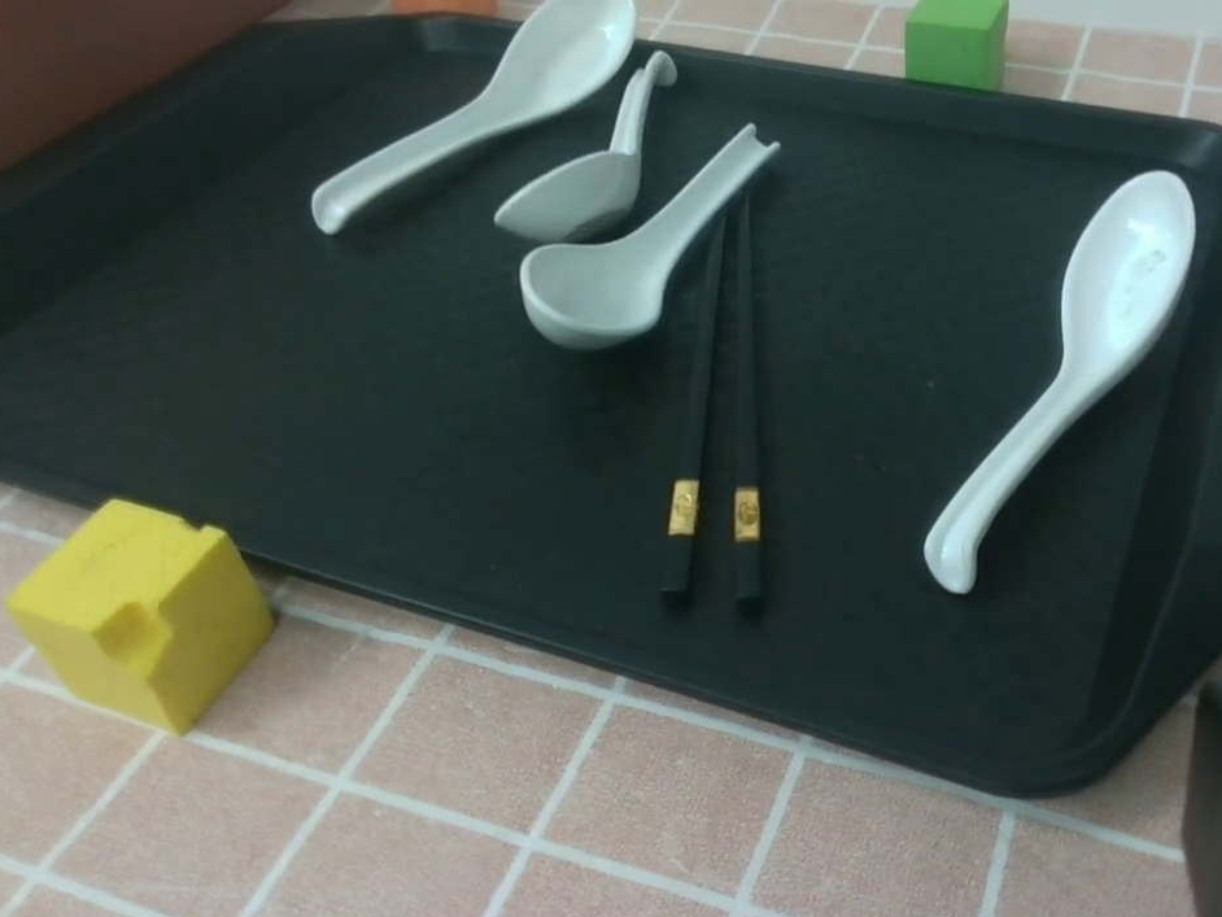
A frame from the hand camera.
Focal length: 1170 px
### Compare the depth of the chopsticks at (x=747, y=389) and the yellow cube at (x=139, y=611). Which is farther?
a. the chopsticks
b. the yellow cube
a. the chopsticks

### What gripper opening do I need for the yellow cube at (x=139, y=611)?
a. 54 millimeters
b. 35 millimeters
a. 54 millimeters

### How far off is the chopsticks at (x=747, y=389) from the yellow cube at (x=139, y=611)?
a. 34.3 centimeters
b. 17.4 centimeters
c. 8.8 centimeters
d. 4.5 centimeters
b. 17.4 centimeters

